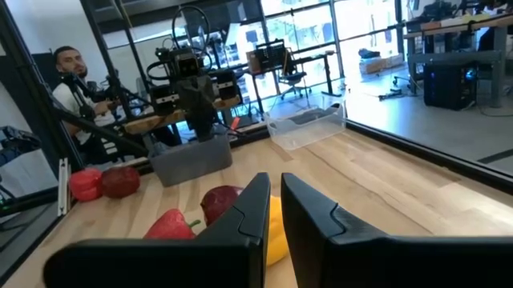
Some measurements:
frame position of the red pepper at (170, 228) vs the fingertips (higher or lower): Lower.
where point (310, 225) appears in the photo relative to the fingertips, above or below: Below.
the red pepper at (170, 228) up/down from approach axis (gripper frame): Down: 0.17 metres.
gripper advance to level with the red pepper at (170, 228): 0.19 metres.
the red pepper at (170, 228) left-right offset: Left: 0.12 metres.
